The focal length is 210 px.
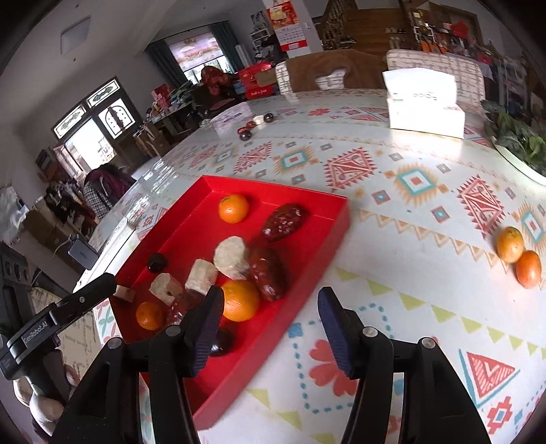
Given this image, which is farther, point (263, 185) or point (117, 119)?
point (117, 119)

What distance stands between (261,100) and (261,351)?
2.729 feet

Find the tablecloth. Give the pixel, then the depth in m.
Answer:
(392, 290), 0.140 m

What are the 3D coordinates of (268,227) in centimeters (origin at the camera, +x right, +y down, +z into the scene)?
(-0.2, -0.7, 19.7)

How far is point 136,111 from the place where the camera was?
353.0 centimetres

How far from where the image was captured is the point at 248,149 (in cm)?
39.3

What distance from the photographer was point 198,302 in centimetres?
17.8

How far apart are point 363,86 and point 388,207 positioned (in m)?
0.709

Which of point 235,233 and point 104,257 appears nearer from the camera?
point 235,233

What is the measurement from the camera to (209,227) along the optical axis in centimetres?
26.7

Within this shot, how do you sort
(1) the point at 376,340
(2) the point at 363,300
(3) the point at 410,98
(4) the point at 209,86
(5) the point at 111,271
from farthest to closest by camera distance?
(4) the point at 209,86 → (5) the point at 111,271 → (3) the point at 410,98 → (2) the point at 363,300 → (1) the point at 376,340

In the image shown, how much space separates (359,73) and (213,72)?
306.2cm

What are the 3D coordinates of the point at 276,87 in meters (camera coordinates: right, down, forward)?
(0.085, -1.819, 2.102)

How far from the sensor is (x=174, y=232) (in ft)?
0.959

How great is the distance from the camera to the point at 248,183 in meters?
0.244

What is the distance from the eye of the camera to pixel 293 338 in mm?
146

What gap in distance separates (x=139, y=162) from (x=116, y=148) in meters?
0.711

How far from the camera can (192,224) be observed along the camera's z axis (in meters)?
0.287
